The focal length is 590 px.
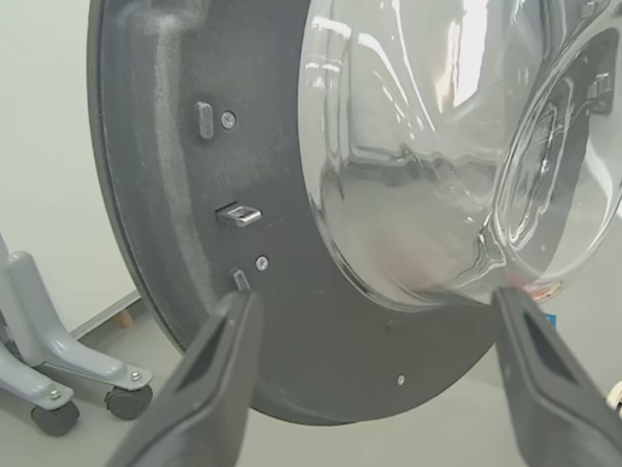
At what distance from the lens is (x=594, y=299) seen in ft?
2.190

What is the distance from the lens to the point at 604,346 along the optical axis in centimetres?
68.8

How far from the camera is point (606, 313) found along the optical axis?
0.666 meters

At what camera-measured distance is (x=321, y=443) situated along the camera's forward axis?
643 millimetres
